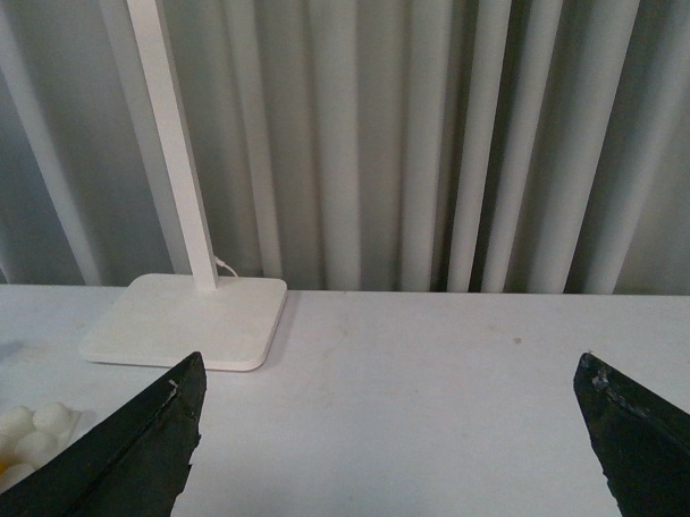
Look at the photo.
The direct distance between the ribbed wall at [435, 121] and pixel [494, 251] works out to 18.0 centimetres.
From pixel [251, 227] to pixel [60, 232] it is 27.5 centimetres.
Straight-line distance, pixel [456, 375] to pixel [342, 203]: 24.9 centimetres.
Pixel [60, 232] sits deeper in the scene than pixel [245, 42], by 14.2 centimetres.
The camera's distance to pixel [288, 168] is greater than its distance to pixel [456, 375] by 10.9 centimetres.
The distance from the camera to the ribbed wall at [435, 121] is 50.5 centimetres.
